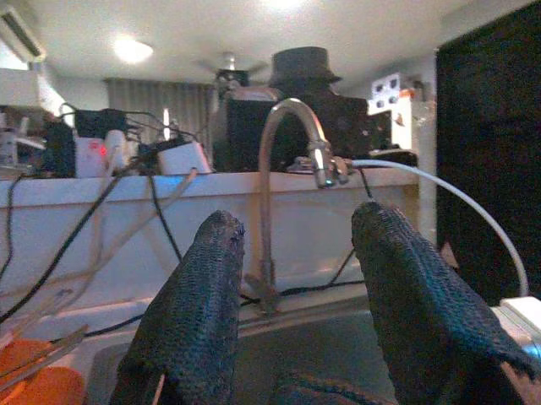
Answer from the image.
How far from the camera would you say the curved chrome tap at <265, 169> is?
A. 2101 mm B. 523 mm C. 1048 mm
B
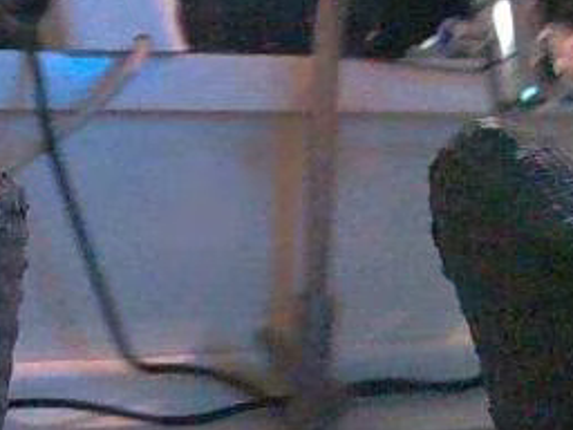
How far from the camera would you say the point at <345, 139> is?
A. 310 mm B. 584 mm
B
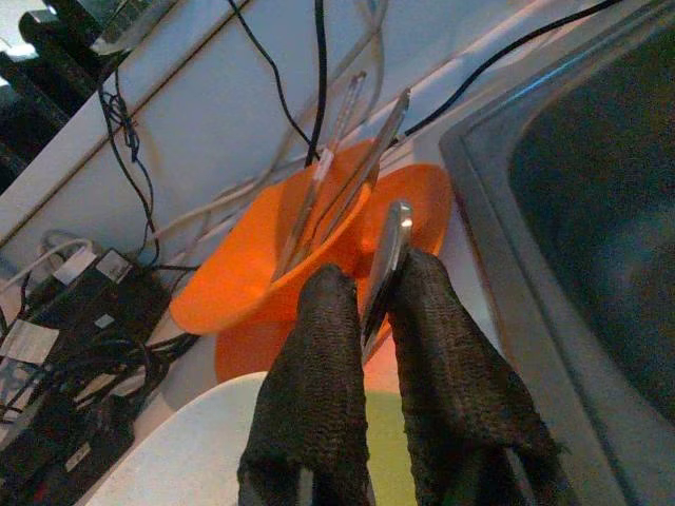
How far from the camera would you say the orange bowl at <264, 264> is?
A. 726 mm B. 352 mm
B
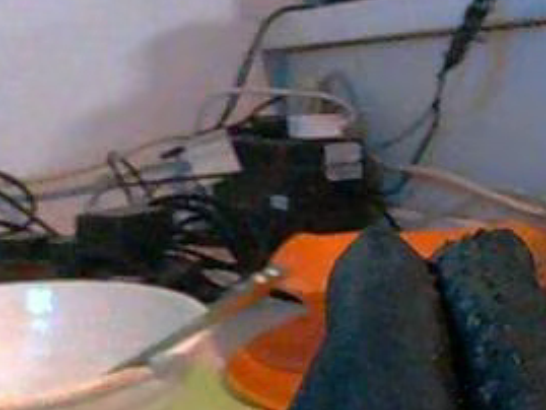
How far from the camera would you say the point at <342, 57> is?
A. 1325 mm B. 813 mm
B
